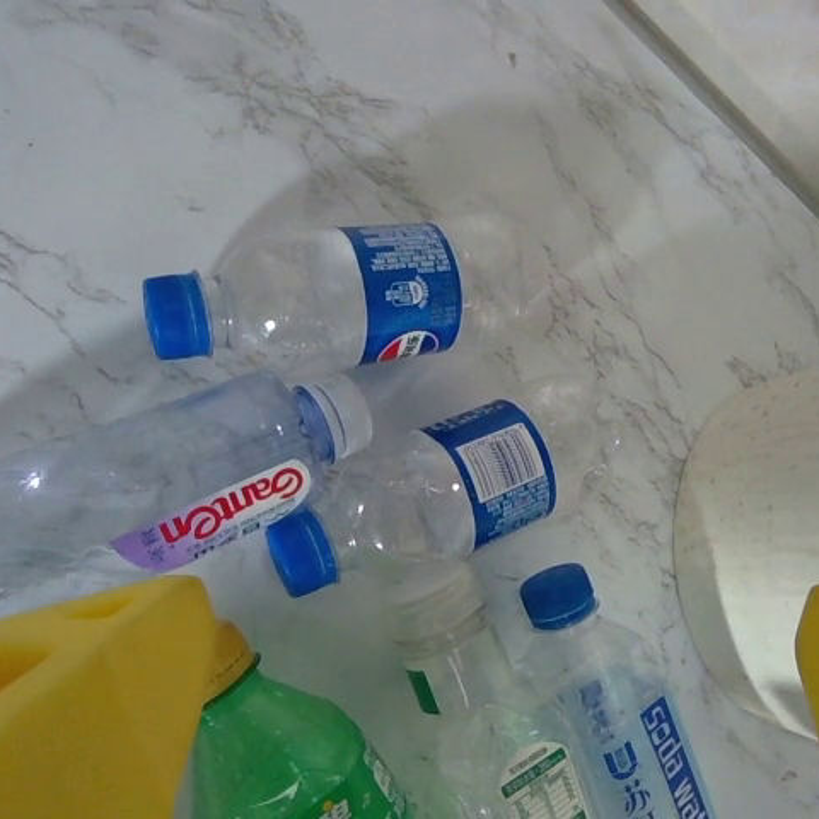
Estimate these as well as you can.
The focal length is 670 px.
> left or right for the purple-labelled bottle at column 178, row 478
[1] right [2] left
[2] left
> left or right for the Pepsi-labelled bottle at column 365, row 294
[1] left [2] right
[1] left
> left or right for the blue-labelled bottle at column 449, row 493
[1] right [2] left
[2] left
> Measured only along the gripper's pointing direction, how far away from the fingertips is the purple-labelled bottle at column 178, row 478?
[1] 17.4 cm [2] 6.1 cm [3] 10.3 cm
[3] 10.3 cm
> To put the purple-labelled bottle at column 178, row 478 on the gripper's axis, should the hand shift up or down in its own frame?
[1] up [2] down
[2] down
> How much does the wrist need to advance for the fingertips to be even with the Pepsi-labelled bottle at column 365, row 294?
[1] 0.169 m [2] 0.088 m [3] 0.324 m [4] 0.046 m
[1] 0.169 m
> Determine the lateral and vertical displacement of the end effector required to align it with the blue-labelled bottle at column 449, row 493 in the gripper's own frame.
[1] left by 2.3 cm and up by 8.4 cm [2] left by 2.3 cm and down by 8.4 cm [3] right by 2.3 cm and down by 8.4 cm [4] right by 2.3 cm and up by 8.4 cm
[2] left by 2.3 cm and down by 8.4 cm
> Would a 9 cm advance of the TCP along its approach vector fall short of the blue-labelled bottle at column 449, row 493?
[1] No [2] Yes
[2] Yes
